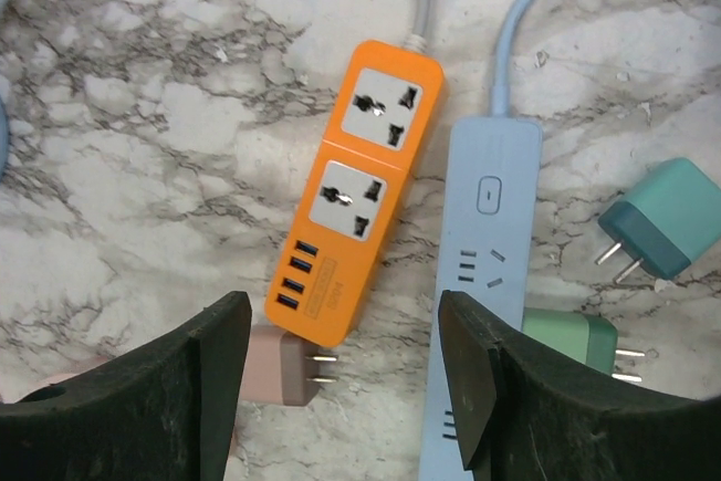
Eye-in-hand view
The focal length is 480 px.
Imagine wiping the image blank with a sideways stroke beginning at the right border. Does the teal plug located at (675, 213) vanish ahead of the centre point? yes
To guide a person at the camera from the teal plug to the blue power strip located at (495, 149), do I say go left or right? left
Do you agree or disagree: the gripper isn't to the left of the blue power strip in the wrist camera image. disagree
